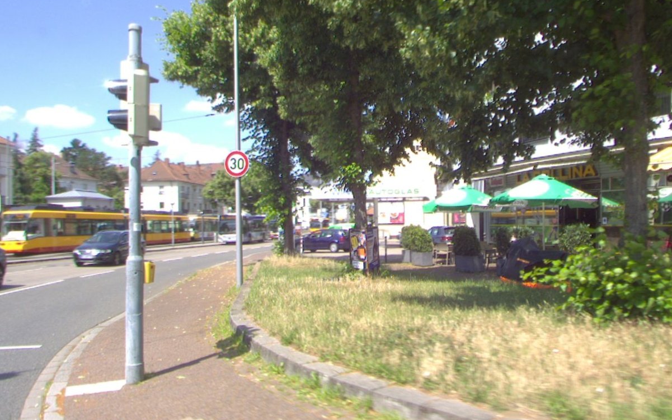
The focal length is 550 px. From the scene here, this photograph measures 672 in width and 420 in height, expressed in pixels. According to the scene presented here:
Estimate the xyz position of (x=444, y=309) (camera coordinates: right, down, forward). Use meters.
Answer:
(1.52, 1.34, 7.60)

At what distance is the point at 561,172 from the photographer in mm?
20191

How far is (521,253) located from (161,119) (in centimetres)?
818

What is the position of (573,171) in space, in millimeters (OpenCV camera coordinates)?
(8586, -1326, 19576)

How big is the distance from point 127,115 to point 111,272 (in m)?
16.9

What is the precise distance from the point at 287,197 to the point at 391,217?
158ft

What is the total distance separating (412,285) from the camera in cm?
1103

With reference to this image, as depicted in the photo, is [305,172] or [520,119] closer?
[520,119]

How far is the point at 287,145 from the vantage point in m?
21.4

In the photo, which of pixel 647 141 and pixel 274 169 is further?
pixel 274 169

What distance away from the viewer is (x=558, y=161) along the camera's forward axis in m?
19.4

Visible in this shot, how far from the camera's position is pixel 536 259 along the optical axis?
426 inches

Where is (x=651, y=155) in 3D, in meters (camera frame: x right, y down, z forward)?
(3.74, -0.61, 6.38)

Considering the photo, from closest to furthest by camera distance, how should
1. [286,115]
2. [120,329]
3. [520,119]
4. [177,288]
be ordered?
[520,119] → [120,329] → [177,288] → [286,115]

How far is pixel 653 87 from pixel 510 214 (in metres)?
16.9

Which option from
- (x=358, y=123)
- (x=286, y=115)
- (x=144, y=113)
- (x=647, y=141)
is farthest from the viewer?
(x=286, y=115)

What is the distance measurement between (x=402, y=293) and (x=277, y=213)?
12.3 metres

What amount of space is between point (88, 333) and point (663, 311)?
24.4ft

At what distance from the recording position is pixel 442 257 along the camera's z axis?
24.4 meters

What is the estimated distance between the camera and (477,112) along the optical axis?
26.2 ft

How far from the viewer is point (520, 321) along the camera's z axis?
612 centimetres

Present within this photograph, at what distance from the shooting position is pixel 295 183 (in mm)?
21927

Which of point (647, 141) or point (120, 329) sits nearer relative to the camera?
point (647, 141)
